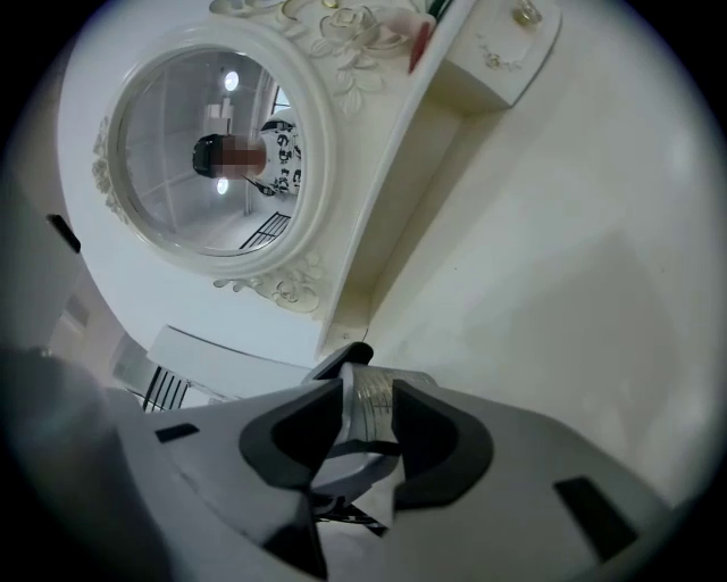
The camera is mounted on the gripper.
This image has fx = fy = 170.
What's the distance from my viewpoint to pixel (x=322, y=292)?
41.7 centimetres
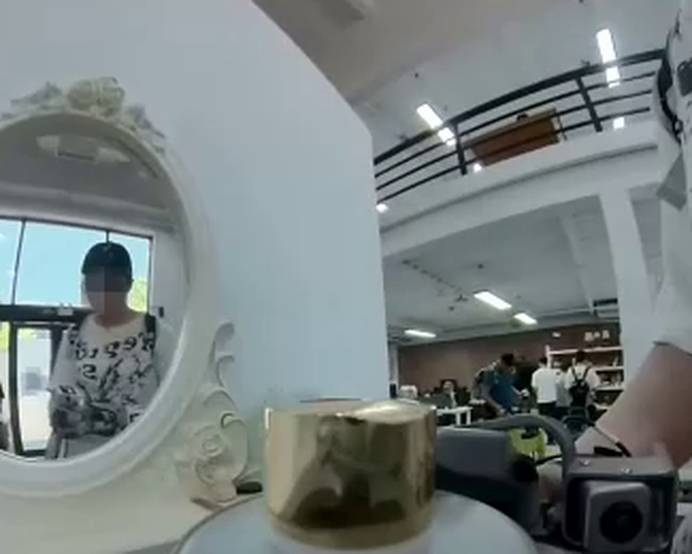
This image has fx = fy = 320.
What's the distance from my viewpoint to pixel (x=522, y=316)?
492.0 centimetres
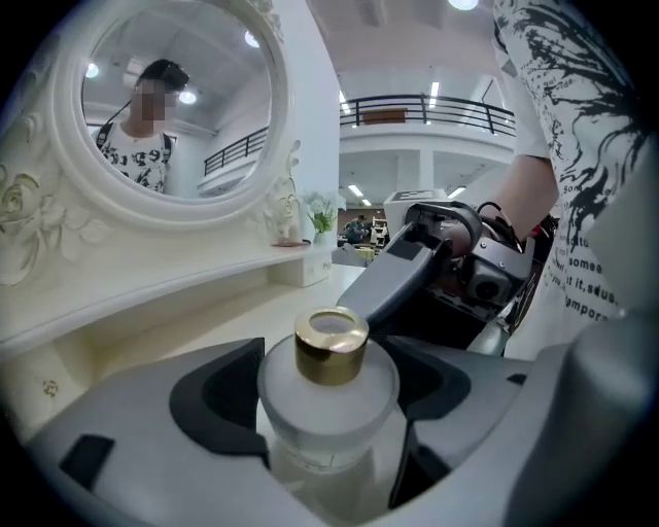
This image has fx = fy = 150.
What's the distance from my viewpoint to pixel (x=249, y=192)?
29.3 centimetres
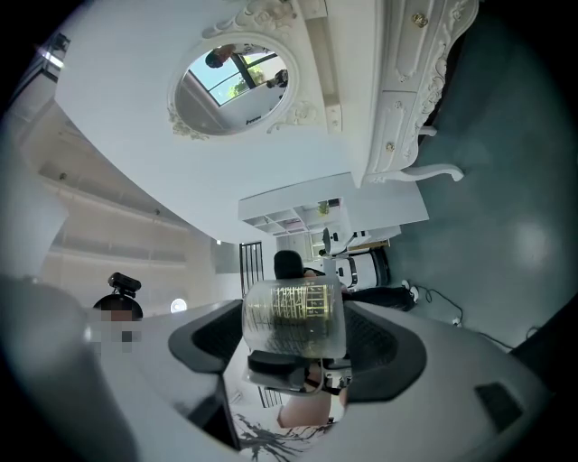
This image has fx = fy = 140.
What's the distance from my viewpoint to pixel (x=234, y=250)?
427.8 centimetres
